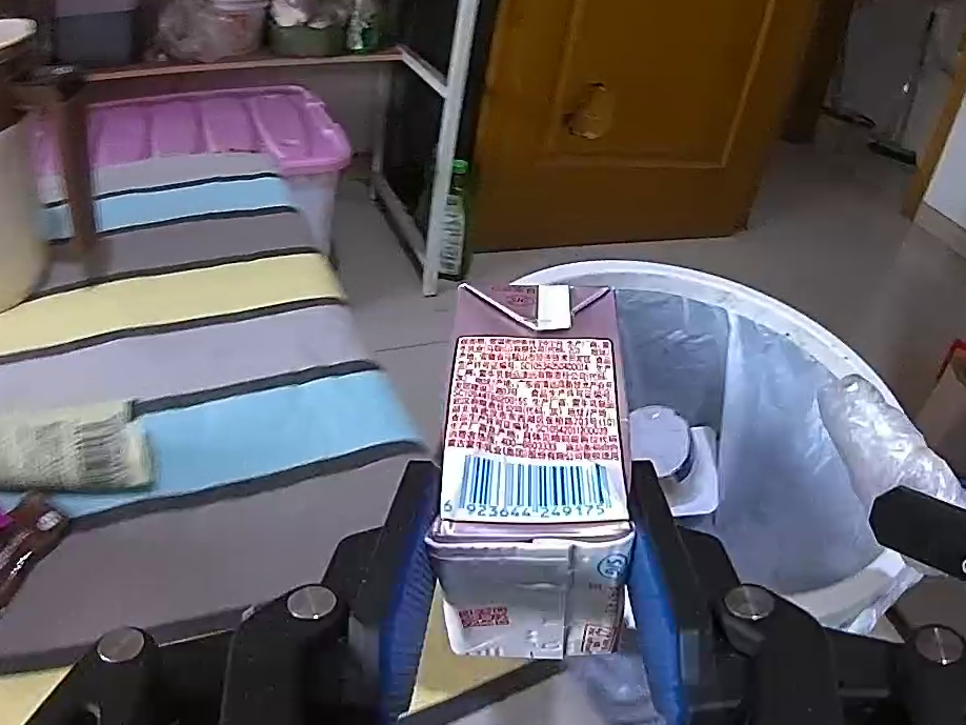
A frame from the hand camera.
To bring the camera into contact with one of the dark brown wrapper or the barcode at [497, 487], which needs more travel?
The dark brown wrapper.
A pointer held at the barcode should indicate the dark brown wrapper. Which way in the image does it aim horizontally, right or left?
Left.
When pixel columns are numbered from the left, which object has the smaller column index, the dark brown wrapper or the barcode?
The dark brown wrapper.
